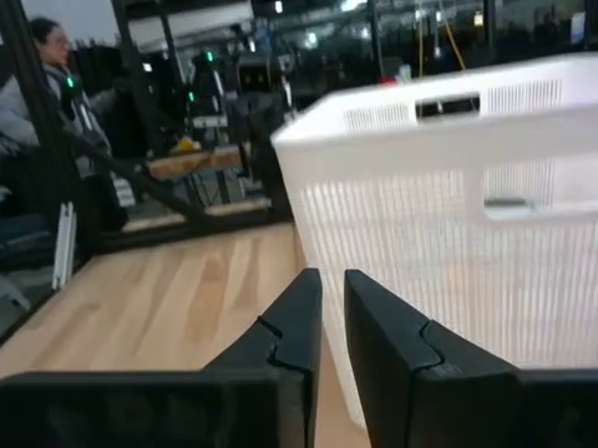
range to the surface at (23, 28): 63.5 cm
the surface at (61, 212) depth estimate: 71.2 cm
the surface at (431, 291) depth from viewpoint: 22.6 cm
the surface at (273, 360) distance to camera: 6.1 cm
